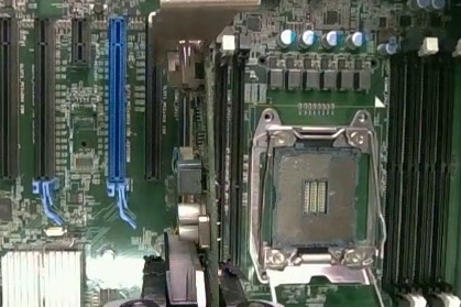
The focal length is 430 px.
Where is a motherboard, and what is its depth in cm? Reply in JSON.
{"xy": [58, 201], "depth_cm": 25.0}
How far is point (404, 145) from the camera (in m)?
0.256
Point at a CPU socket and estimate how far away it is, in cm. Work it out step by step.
Position in the image: (316, 215)
Edge pixels: (316, 125), (316, 275)
Size in the image = 275 - 125 = 150 px
Real size ≈ 8.6 cm
Distance = focal length * real size / size in the image = 430 * 8.6 / 150 = 24.7 cm
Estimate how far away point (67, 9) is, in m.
0.245
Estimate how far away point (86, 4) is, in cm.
24.5
